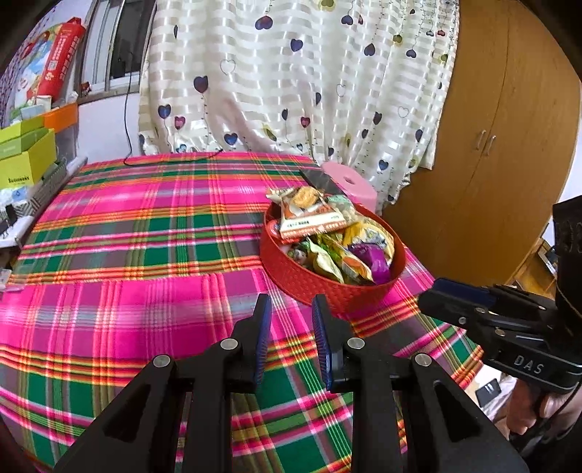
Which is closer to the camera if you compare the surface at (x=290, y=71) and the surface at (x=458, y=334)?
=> It's the surface at (x=458, y=334).
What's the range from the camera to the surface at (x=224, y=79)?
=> Its depth is about 50.8 centimeters.
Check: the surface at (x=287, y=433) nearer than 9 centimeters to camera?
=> No.
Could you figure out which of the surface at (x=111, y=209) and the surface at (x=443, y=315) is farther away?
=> The surface at (x=111, y=209) is the farther one.
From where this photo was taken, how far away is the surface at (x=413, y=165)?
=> Its depth is about 90.8 centimeters.
